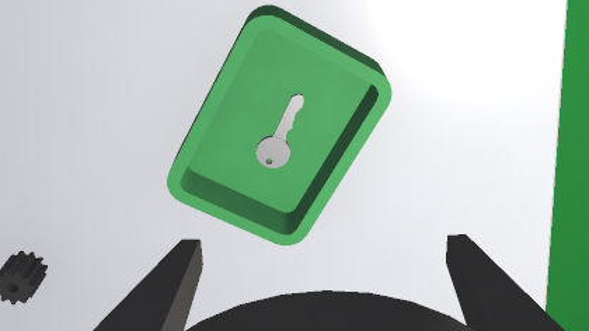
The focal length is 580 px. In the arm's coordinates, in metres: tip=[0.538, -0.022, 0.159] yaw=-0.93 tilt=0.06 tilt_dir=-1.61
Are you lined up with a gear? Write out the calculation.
Gear: pixel (20, 278)
Where the gripper would land: (309, 93)
Error right in the image ≈ -0.175 m
Error up in the image ≈ -0.104 m
Image right, in the arm's axes = (cos(yaw), sin(yaw)) = (cos(-0.93), sin(-0.93)) = (0.598, -0.802)
Image up, in the arm's axes = (-sin(yaw), cos(yaw)) = (0.802, 0.598)
Move = error right · image right + error up · image up = -0.175 · (0.598, -0.802) + (-0.104) · (0.802, 0.598) = (-0.188, 0.078) m
Target = tip + move = (0.538, -0.022) + (-0.188, 0.078) = (0.350, 0.056) m
Distance to move = √((-0.188)² + 0.078²) = 0.204 m
Lined up (within 0.02 m)? 0.204 ≥ 0.02, so no
